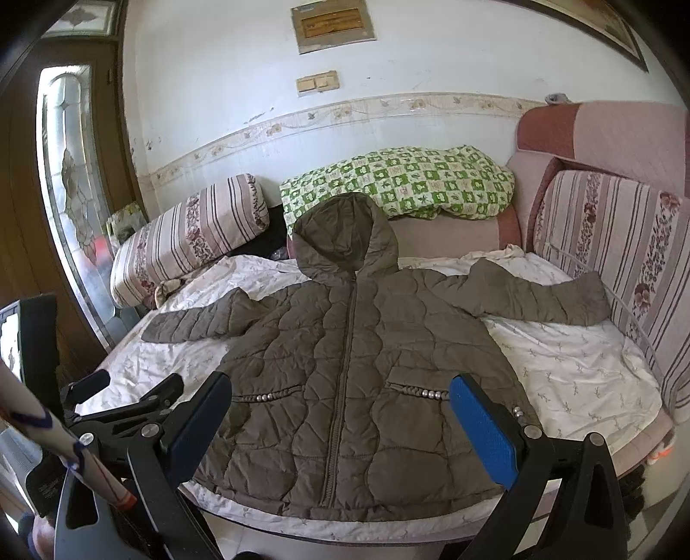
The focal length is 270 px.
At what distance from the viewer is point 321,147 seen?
3.185 feet

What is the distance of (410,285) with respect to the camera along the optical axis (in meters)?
0.634

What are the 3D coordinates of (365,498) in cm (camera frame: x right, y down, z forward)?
(2.8, 22.4, 23.2)

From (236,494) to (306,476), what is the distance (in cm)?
10.3

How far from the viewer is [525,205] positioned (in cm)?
71.6

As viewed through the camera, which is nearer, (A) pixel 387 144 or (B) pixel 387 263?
(B) pixel 387 263

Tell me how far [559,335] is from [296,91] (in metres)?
1.221

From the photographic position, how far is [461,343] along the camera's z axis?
42.0 cm

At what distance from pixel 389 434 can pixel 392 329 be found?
9.23 inches

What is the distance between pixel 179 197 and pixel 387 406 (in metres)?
1.402

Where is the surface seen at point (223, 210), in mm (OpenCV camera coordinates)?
(-424, -313, 850)

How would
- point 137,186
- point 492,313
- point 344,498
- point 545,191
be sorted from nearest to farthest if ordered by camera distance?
point 344,498 → point 492,313 → point 545,191 → point 137,186

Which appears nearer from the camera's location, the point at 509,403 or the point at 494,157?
the point at 509,403

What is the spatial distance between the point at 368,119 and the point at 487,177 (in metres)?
0.527

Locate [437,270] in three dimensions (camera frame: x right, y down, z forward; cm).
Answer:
(28.2, -7.9, 73.8)

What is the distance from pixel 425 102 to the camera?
0.811 meters

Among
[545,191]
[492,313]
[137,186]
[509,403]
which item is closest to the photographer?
[509,403]

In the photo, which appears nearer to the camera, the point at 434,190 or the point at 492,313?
the point at 492,313

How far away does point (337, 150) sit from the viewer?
3.181 feet

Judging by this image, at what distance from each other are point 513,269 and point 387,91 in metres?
0.823

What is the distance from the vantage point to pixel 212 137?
978 mm

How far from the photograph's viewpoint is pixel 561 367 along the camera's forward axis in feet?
1.095

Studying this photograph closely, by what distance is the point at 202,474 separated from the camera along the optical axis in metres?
0.267
